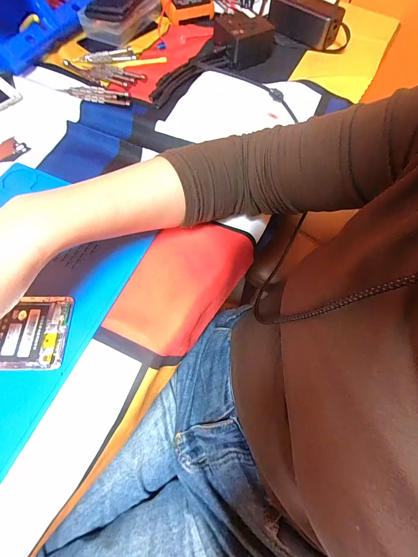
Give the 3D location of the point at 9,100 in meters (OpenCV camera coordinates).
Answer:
(-0.305, -0.274, 0.398)

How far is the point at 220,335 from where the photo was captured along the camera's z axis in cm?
39.6

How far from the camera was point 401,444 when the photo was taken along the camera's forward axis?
5.80 inches

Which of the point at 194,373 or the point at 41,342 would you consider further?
the point at 194,373

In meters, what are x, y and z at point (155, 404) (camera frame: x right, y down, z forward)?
(-0.077, 0.179, 0.404)

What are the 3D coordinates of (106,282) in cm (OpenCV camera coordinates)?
(-11.3, 0.3, 30.1)

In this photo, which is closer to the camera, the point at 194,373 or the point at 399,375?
the point at 399,375

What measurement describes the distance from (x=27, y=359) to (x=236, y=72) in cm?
52.3

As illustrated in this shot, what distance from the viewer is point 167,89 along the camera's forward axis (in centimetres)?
41.1

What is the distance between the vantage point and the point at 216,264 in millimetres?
313

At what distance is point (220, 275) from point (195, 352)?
6.49 inches

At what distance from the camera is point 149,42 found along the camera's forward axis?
1.510 feet

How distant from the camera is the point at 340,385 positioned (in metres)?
0.181

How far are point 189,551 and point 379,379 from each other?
1.095 ft

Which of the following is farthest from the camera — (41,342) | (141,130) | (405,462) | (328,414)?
(141,130)

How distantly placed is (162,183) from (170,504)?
0.406 metres

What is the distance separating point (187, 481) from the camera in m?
0.358

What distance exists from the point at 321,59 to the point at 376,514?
62.2 centimetres

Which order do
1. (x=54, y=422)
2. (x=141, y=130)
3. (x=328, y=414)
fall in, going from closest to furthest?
(x=328, y=414), (x=54, y=422), (x=141, y=130)

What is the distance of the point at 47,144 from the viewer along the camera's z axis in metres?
0.371

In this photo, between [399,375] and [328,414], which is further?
[328,414]

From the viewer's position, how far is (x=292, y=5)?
44.0 centimetres

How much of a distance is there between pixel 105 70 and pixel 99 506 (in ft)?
2.145
